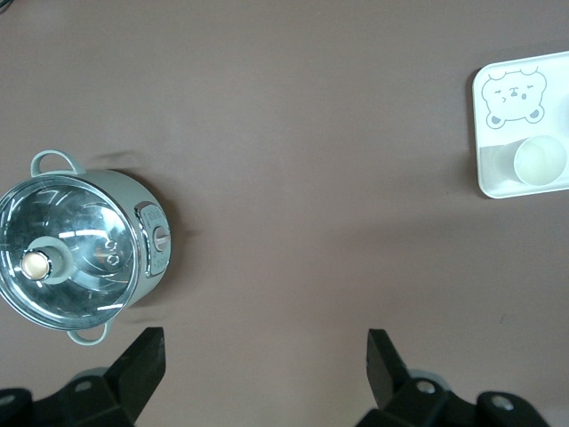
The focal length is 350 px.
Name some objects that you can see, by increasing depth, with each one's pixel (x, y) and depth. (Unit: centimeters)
1. electric cooking pot: [79, 246], 52.9 cm
2. white cup: [541, 160], 55.6 cm
3. white tray: [516, 100], 56.8 cm

